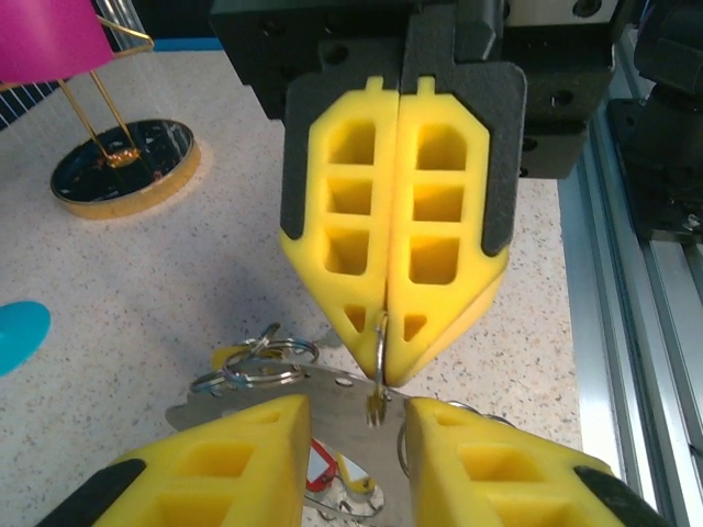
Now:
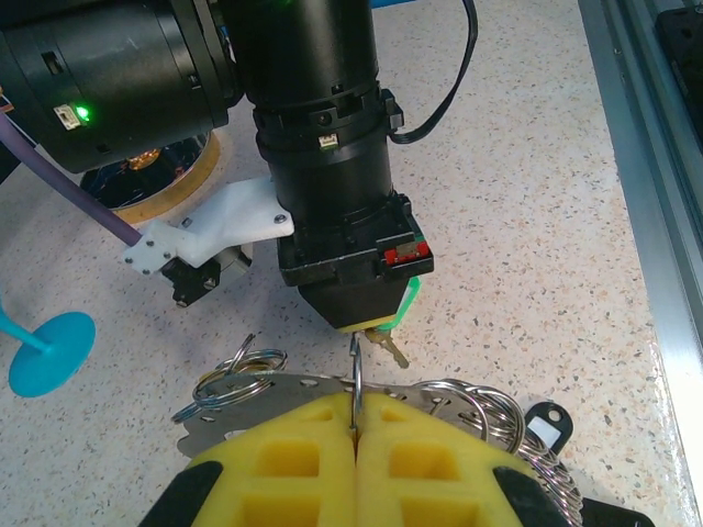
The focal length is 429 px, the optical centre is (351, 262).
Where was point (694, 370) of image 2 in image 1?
[603, 417]
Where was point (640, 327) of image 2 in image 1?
[564, 375]
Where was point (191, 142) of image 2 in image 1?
[172, 149]
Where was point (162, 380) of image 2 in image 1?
[114, 379]
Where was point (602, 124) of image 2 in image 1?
[553, 189]
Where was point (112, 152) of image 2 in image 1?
moved
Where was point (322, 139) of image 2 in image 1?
moved
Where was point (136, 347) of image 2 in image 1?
[92, 343]
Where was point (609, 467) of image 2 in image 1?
hidden
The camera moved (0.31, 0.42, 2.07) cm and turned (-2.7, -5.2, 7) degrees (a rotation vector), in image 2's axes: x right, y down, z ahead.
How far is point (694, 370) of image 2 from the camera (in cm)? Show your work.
In image 1: (603, 417)
Lens distortion: small
With the camera's turn undone = (603, 417) rotated by (2.7, 5.2, -7) degrees = (671, 368)
Disparity in x = 671 - 694 = -23 px
Pixels from centre = 671 - 351 = 320 px
Depth = (focal length * move right - pixels from centre * move ahead) / disparity = (429 * 0.31 - 320 * 2.07) / (-23) = (132.99 - 662.4) / (-23) = -529.41 / (-23) = 23.0 cm
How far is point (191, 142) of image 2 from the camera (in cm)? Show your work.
In image 1: (172, 149)
Lens distortion: small
With the camera's turn undone = (172, 149) rotated by (2.7, 5.2, -7) degrees = (201, 151)
Disparity in x = 201 - 191 = 10 px
Pixels from centre = 201 - 351 = -150 px
Depth = (focal length * move right - pixels from centre * move ahead) / disparity = (429 * 0.31 - (-150) * 2.07) / 10 = (132.99 - (-310.5)) / 10 = 443.49 / 10 = 44.3 cm
